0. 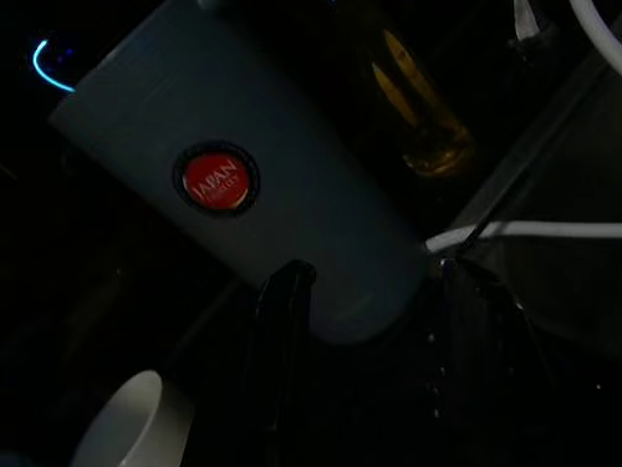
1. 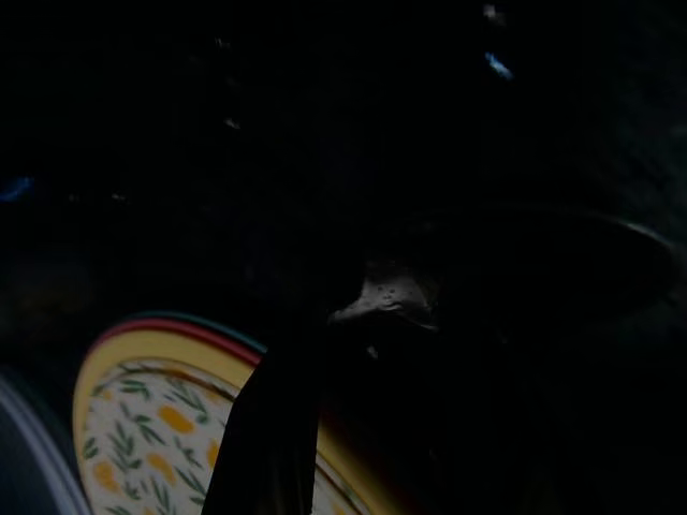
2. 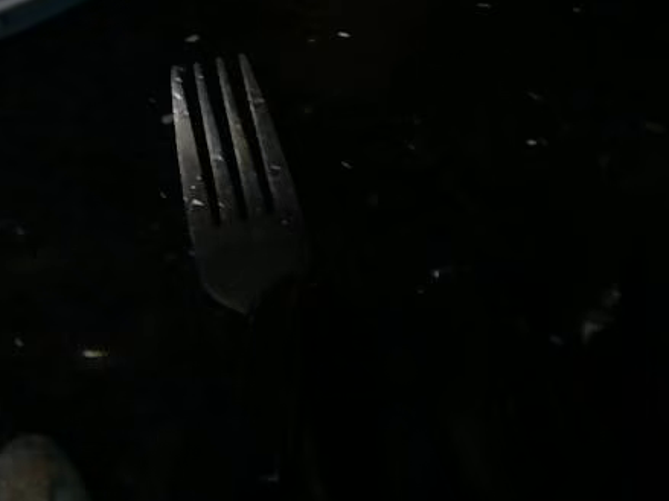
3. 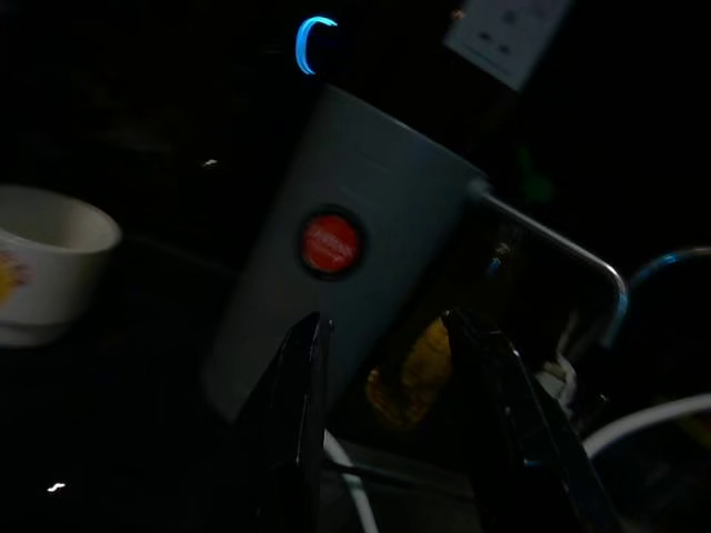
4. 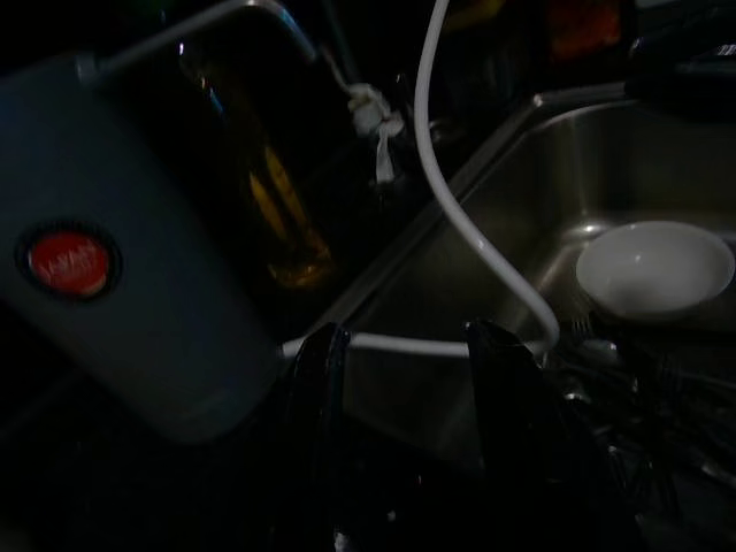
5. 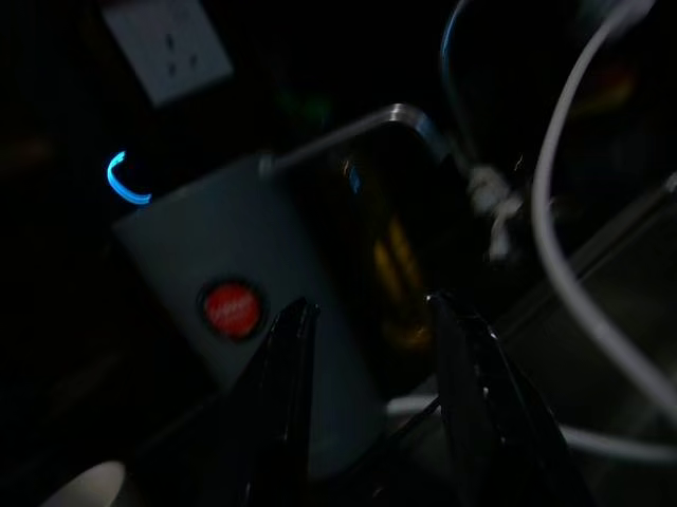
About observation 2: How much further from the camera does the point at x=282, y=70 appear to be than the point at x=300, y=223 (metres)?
I'd say 0.025 meters.
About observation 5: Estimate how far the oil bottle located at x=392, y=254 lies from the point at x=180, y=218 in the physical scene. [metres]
About 0.201 meters.
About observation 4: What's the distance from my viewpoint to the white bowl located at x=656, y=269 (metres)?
It's 0.507 meters away.
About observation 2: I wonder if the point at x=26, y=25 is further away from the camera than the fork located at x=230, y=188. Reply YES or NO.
YES.
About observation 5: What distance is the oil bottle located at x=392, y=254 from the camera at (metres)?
It's about 0.390 meters away.
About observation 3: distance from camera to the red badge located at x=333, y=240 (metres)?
About 0.257 meters.
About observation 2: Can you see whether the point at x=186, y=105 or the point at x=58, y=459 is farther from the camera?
The point at x=186, y=105 sits farther back.
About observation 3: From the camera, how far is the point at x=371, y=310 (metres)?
0.285 meters, roughly.
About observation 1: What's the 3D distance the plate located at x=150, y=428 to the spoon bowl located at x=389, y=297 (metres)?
My estimate is 0.117 meters.
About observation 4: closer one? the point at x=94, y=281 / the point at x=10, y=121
I'd say the point at x=10, y=121.
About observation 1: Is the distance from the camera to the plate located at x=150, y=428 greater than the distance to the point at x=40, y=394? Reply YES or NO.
NO.
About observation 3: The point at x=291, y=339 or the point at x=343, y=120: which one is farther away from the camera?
Probably the point at x=343, y=120.
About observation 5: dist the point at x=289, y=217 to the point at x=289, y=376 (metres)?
Just about 0.219 meters.
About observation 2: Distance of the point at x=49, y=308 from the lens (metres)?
Approximately 0.120 meters.
